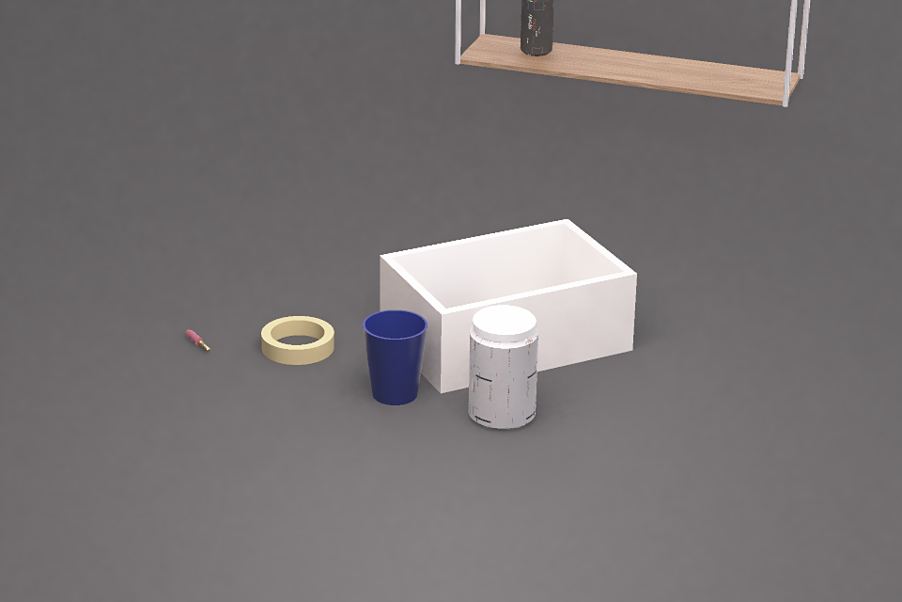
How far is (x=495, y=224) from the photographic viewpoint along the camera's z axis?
339.8cm

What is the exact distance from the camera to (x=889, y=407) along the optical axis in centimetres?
288.6

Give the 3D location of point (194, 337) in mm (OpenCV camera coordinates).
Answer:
(-360, 51, 3018)

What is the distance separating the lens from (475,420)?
282.5cm

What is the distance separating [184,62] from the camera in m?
4.030

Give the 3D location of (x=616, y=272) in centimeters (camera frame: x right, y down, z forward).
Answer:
(23.2, -4.0, 299.6)

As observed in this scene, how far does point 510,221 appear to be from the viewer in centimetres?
340.8

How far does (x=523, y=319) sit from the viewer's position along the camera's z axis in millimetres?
2788

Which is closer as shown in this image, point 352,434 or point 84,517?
point 84,517

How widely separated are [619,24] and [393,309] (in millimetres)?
1526

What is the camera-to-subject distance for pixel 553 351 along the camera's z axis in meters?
2.961

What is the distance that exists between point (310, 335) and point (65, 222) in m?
0.556

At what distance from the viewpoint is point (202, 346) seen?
3.002 m

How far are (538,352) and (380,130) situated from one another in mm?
907

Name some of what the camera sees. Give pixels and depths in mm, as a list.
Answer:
- cup [395, 355]: 2828 mm

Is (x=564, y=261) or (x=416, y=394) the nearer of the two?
(x=416, y=394)

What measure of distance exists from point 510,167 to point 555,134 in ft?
0.567

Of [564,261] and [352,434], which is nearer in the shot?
[352,434]
